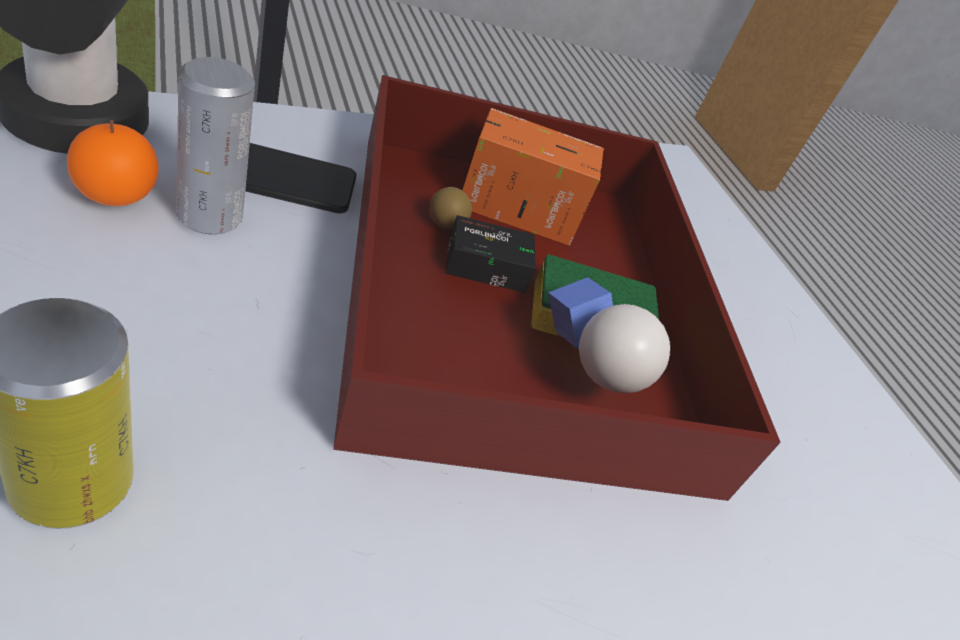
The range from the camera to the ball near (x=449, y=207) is 0.694 m.
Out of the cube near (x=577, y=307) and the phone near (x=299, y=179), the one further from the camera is the phone.
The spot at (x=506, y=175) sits 0.721 m from the camera.
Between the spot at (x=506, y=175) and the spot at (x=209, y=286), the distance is 0.291 m.
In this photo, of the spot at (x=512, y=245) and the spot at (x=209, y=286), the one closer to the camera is the spot at (x=209, y=286).
